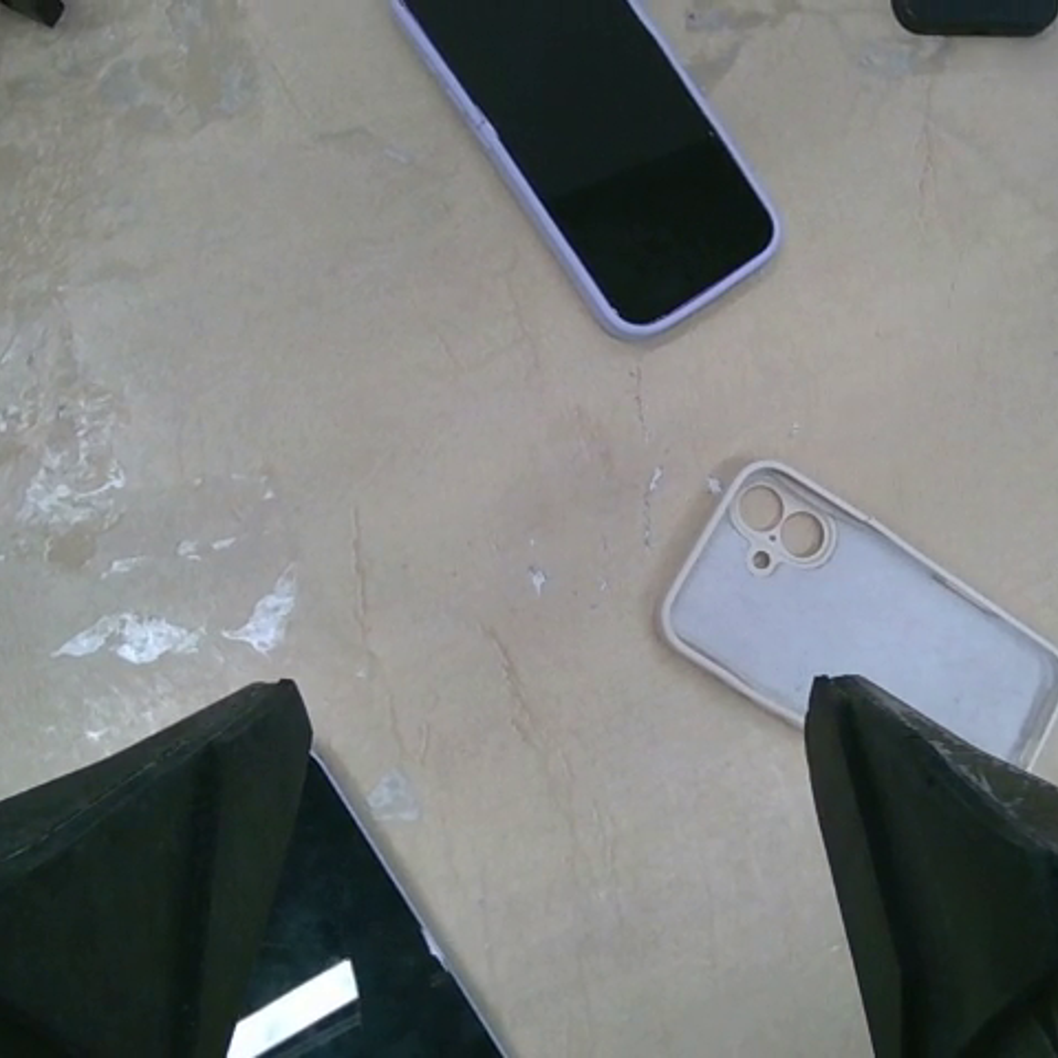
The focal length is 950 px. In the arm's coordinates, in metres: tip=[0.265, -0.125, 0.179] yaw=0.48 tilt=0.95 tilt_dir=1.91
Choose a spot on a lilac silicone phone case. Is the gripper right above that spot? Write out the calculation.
Lilac silicone phone case: pixel (668, 320)
Spot straight below the gripper: (482, 667)
Error right in the image ≈ 0.059 m
Error up in the image ≈ 0.118 m
Image right, in the arm's axes = (cos(yaw), sin(yaw)) = (cos(0.48), sin(0.48)) = (0.887, 0.462)
Image up, in the arm's axes = (-sin(yaw), cos(yaw)) = (-0.462, 0.887)
Move = error right * image right + error up * image up = 0.059 * (0.887, 0.462) + 0.118 * (-0.462, 0.887) = (-0.002, 0.132) m
Goal = tip + move = (0.265, -0.125) + (-0.002, 0.132) = (0.263, 0.007) m
Distance to move = sqrt((-0.002)^2 + 0.132^2) = 0.132 m
Lined up (within 0.02 m)? 0.132 >= 0.02, so no
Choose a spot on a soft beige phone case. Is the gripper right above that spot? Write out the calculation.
Soft beige phone case: pixel (805, 596)
Spot straight below the gripper: (482, 667)
Error right in the image ≈ 0.114 m
Error up in the image ≈ 0.025 m
Image right, in the arm's axes = (cos(yaw), sin(yaw)) = (cos(0.48), sin(0.48)) = (0.887, 0.462)
Image up, in the arm's axes = (-sin(yaw), cos(yaw)) = (-0.462, 0.887)
Move = error right * image right + error up * image up = 0.114 * (0.887, 0.462) + 0.025 * (-0.462, 0.887) = (0.090, 0.075) m
Goal = tip + move = (0.265, -0.125) + (0.090, 0.075) = (0.355, -0.050) m
Distance to move = sqrt(0.090^2 + 0.075^2) = 0.117 m
Lined up (within 0.02 m)? 0.117 >= 0.02, so no
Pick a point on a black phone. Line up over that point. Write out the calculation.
Black phone: pixel (578, 100)
Spot straight below the gripper: (482, 667)
Error right in the image ≈ 0.027 m
Error up in the image ≈ 0.192 m
Image right, in the arm's axes = (cos(yaw), sin(yaw)) = (cos(0.48), sin(0.48)) = (0.887, 0.462)
Image up, in the arm's axes = (-sin(yaw), cos(yaw)) = (-0.462, 0.887)
Move = error right * image right + error up * image up = 0.027 * (0.887, 0.462) + 0.192 * (-0.462, 0.887) = (-0.065, 0.183) m
Goal = tip + move = (0.265, -0.125) + (-0.065, 0.183) = (0.200, 0.058) m
Distance to move = sqrt((-0.065)^2 + 0.183^2) = 0.194 m
Already lined up (within 0.02 m)? 0.194 >= 0.02, so no
